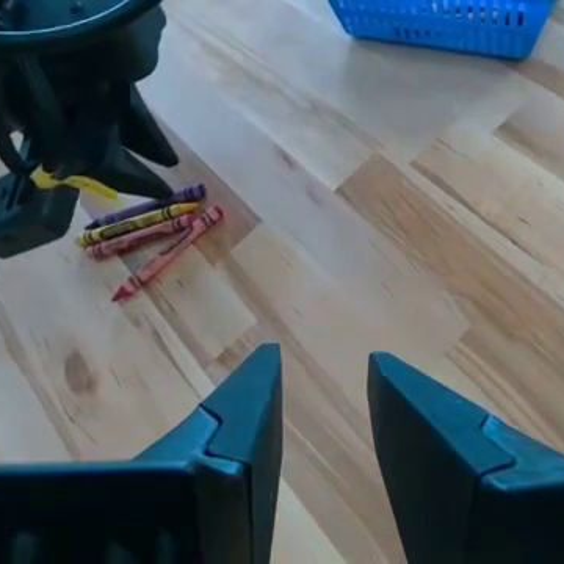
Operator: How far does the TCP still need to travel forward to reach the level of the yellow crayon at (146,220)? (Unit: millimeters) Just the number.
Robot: 244
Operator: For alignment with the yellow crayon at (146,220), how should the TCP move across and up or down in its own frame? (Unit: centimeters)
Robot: left by 10.9; down by 2.7
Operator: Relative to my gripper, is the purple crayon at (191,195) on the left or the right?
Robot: left
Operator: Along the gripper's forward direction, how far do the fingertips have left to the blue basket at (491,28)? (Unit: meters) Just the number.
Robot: 0.236
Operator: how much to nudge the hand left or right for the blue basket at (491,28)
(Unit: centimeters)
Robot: right by 10.8
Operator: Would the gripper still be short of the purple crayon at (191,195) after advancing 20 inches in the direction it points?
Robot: no
